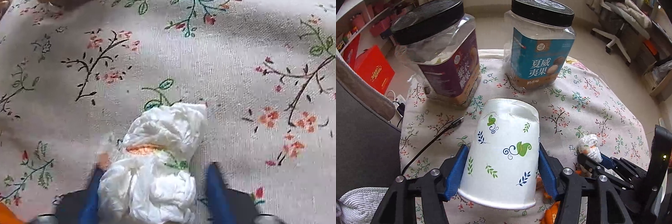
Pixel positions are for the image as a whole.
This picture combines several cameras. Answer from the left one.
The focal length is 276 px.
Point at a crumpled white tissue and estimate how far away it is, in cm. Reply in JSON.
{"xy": [154, 169], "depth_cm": 10.0}
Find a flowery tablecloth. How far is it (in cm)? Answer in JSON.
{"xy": [314, 26], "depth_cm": 13.5}
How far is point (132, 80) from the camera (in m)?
0.156
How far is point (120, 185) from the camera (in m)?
0.097
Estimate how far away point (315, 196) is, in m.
0.105
